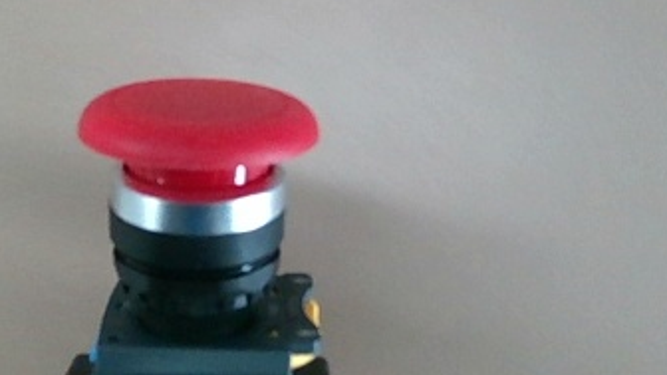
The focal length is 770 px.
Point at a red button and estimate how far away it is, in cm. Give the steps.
Location: (191, 139)
Opposite edges: (84, 140), (314, 140)
Size in the image = 314 - 84 = 230 px
True size ≈ 3.8 cm
Distance from the camera = focal length · true size / size in the image = 770 · 3.8 / 230 = 12.7 cm
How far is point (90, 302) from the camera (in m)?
0.415
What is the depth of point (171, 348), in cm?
12.4
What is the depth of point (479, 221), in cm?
40.0
